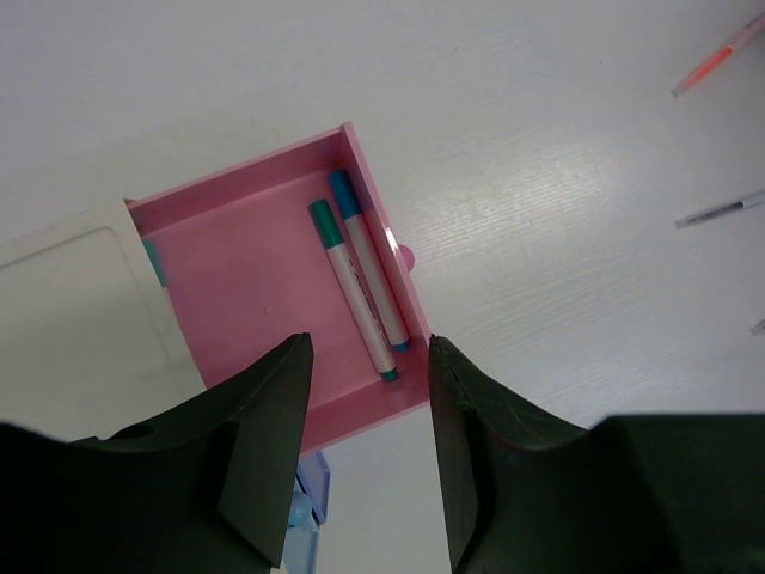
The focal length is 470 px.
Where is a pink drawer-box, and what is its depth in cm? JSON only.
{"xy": [232, 233], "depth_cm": 29.4}
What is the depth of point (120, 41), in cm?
36.5
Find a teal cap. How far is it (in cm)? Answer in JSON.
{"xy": [323, 215], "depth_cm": 29.1}
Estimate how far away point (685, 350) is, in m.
0.406
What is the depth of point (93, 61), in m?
0.364
